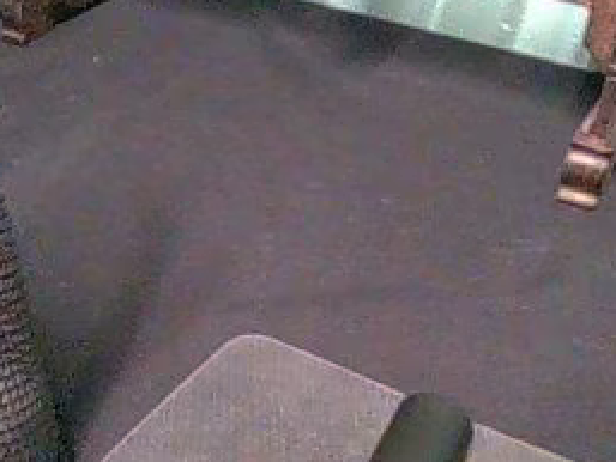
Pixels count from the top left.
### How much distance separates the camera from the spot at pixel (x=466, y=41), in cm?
Its depth is about 42.8 cm.

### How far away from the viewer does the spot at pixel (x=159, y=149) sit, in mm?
Around 346 mm.

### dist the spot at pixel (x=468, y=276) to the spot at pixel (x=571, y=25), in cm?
Somewhere around 16.8 cm.

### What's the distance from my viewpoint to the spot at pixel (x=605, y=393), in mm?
The spot at pixel (x=605, y=393) sits about 247 mm away.

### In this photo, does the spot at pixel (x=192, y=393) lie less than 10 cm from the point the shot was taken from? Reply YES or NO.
NO

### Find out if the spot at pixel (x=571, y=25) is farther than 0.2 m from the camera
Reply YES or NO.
YES

